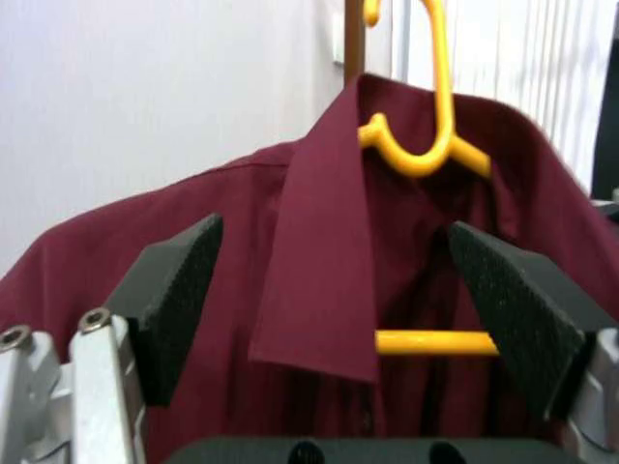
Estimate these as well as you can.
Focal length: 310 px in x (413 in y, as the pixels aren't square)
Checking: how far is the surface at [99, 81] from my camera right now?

roughly 496 mm

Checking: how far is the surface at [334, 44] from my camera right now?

roughly 859 mm

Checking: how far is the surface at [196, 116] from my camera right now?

roughly 615 mm

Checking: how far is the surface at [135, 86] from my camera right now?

roughly 532 mm

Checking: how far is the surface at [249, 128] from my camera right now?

roughly 700 mm

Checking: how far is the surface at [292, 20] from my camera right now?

roughly 764 mm

